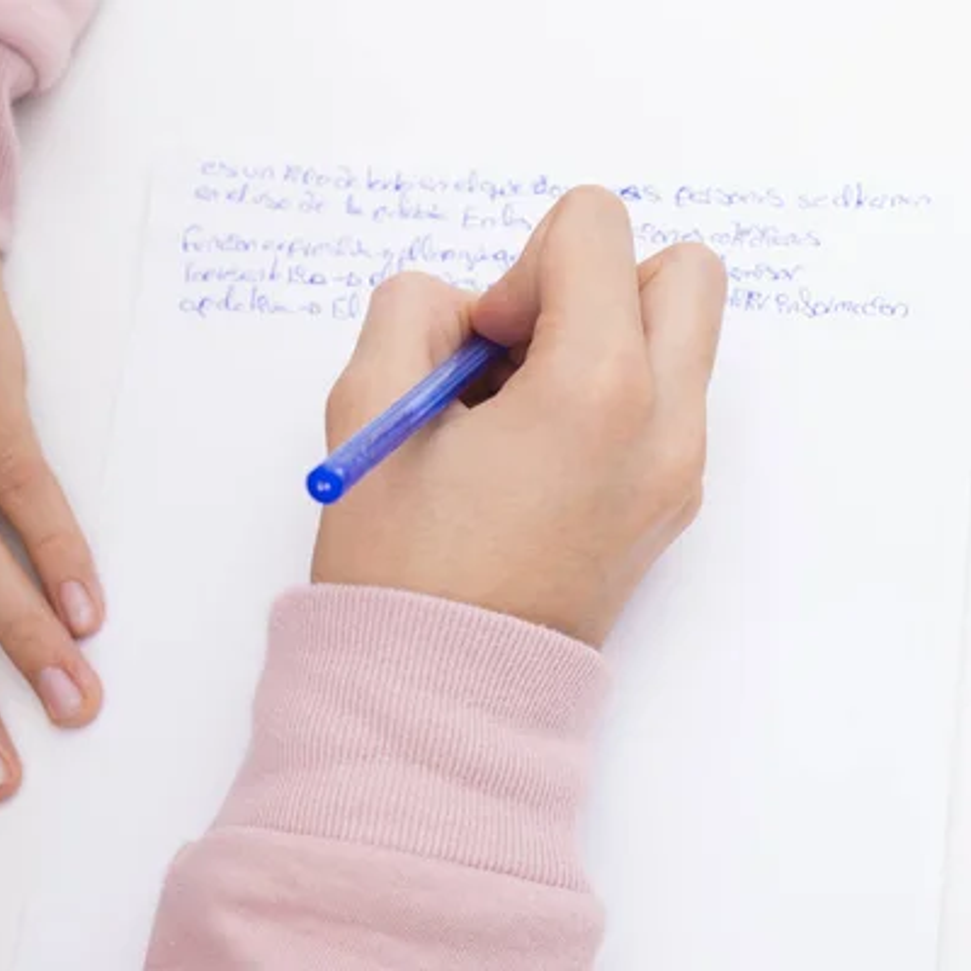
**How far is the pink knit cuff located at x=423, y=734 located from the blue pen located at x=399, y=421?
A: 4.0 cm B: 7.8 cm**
B

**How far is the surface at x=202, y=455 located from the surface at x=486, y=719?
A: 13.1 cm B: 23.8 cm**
A

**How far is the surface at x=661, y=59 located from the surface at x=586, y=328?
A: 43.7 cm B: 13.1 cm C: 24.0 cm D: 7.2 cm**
B

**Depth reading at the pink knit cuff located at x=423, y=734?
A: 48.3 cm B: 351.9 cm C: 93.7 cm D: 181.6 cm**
A

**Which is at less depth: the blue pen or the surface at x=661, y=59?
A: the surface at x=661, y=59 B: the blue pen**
B

